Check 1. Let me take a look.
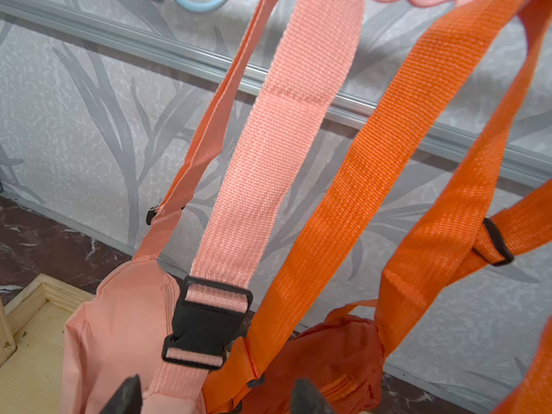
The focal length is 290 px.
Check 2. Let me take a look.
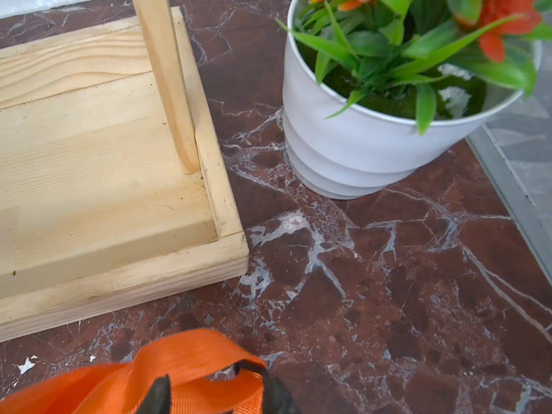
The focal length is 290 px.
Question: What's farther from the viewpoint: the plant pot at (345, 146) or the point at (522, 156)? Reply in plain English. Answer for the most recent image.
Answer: The more distant is the point at (522, 156).

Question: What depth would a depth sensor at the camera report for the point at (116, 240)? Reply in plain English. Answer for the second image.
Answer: Close to 22.0 cm.

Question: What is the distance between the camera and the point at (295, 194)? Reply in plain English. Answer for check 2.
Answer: About 26.7 cm from the camera.

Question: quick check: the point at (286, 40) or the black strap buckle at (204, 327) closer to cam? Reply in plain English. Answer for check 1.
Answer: It's the point at (286, 40).

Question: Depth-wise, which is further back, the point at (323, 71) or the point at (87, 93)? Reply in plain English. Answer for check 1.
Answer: The point at (87, 93) is the farther one.

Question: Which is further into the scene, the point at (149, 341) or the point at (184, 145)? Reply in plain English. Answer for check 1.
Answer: The point at (184, 145), I'd say.

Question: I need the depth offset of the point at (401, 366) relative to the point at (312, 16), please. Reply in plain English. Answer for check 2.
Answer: Roughly 4.5 cm farther from the camera.

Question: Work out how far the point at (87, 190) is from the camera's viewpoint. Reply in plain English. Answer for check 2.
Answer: Its depth is about 23.3 cm.

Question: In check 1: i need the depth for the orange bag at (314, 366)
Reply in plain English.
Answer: It's about 36.4 cm away.

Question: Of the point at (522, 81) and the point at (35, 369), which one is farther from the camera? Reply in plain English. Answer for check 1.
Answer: The point at (35, 369) is more distant.

